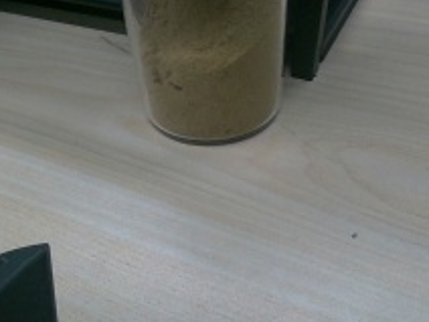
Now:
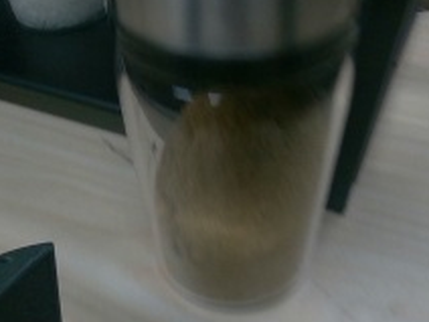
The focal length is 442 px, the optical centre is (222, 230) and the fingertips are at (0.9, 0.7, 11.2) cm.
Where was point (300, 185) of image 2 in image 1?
[261, 11]
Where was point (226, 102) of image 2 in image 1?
out of view
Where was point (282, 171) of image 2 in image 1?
[246, 2]
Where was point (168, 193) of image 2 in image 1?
[152, 38]
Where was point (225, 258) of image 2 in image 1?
[198, 78]
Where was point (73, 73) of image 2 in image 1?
out of view
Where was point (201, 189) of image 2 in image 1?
[178, 28]
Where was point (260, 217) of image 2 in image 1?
[227, 40]
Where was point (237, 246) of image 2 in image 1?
[208, 65]
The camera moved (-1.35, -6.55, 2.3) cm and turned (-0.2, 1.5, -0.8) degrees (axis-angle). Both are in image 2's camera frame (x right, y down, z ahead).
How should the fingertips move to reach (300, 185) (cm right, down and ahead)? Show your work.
In image 1: (261, 11)
Lens distortion: small
Without the rotation = (261, 11) rotated by (0.2, -1.5, 0.8) degrees = (252, 10)
Parallax in y = 10 - 185 = -175 px
Pixels from centre = 10 - 230 = -220 px
Depth = (focal length × move down - pixels from centre × move ahead) / parallax = (442 × (-6.55) - (-220) × 2.3) / (-175) = (-2895.1 - (-506)) / (-175) = -2389.1 / (-175) = 13.7 cm
Right of the camera = (x - centre x) × depth / focal length = (300 - 222) × 13.7 / 442 = 2.4 cm
Down from the camera = (y - centre y) × depth / focal length = (185 - 230) × 13.7 / 442 = -1.4 cm
Offset = (right, down, depth) - fingertips = (2.4, -1.4, 13.7) - (0.9, 0.7, 11.2) = (1.5, -2.1, 2.5) cm
Is that point where the fingertips would close? no
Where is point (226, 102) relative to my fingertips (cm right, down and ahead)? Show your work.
In image 1: out of view, so can't triangulate
Depth ≈ 11.2 cm
Right of the camera = (x - centre x) × depth / focal length = (226 - 222) × 11.2 / 442 = 0.1 cm
Down from the camera = (y - centre y) × depth / focal length = (102 - 230) × 11.2 / 442 = -3.2 cm
Offset = (right, down, depth) - fingertips = (0.1, -3.2, 11.2) - (0.9, 0.7, 11.2) = (-0.8, -3.9, 0.0) cm
Is that point where the fingertips would close? no
